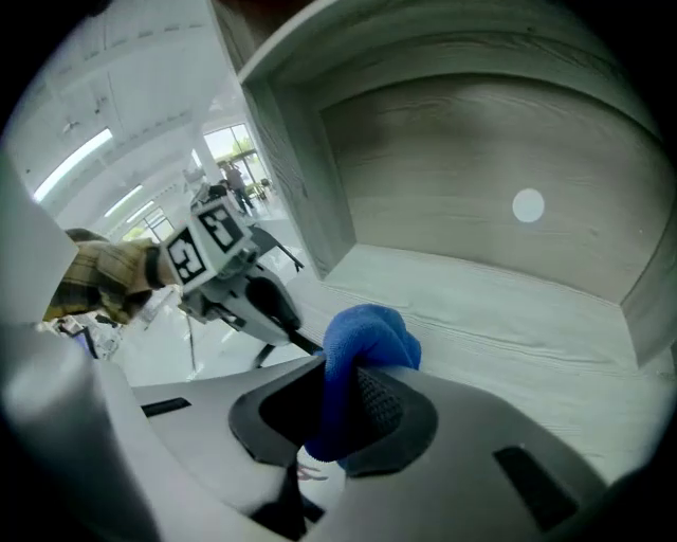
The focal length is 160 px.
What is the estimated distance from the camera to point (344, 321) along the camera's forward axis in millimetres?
110

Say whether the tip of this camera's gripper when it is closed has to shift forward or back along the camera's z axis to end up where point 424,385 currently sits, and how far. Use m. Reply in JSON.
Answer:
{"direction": "back", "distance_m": 0.047}

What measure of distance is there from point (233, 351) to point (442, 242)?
0.41 m

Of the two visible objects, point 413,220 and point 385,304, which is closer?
point 385,304

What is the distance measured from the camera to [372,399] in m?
0.07

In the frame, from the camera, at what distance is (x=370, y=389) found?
74mm

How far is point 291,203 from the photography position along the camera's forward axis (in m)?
0.21

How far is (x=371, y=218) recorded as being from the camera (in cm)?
30.5

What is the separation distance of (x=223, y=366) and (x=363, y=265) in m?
0.30

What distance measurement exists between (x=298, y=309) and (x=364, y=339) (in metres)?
0.18

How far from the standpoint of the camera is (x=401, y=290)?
0.768 ft

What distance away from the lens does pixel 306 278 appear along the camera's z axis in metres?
0.32

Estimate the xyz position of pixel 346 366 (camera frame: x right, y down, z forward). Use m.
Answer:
(0.005, 0.059, 0.092)

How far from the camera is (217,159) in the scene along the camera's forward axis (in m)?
2.35

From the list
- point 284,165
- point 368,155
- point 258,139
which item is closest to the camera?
point 258,139

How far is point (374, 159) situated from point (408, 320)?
25.0cm

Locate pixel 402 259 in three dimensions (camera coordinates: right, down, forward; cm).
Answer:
(12.1, -2.5, 28.7)

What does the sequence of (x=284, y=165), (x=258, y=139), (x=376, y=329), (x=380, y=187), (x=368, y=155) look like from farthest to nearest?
(x=380, y=187) → (x=368, y=155) → (x=284, y=165) → (x=258, y=139) → (x=376, y=329)

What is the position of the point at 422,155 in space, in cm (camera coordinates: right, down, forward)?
(12.0, -16.8, 18.1)

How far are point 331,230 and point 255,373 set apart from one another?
0.26 m

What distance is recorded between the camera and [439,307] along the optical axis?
0.635 ft

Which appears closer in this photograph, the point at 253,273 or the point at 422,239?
the point at 253,273

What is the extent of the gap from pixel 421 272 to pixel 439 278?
0.03m

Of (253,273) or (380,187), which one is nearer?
(253,273)

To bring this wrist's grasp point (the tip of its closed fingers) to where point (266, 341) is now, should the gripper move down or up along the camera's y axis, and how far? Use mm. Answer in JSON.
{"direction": "down", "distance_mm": 36}

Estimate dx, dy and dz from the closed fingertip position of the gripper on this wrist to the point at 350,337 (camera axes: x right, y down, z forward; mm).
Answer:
(15, -12, -9)

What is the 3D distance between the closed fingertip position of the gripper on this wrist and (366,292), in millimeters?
155
